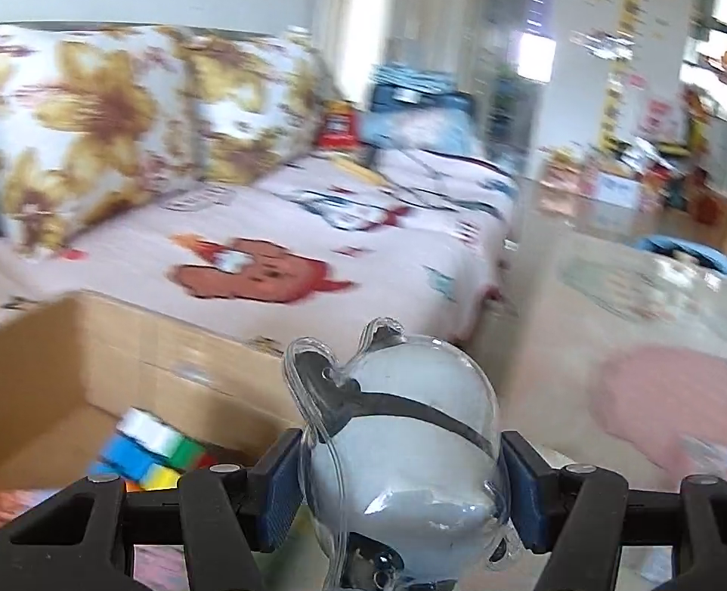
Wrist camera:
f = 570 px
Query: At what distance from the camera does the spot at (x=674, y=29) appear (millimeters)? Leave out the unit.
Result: 3159
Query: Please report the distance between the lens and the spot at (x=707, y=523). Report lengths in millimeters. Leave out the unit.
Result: 72
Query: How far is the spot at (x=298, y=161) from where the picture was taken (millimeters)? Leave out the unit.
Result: 1457
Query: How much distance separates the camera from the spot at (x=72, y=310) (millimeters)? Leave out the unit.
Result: 341
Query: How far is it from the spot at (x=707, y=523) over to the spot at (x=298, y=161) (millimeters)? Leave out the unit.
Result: 1455
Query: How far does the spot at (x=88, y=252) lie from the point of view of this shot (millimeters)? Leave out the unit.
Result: 772
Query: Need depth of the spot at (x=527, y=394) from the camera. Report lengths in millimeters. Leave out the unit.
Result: 451
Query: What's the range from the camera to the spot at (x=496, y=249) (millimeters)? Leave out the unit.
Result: 1208
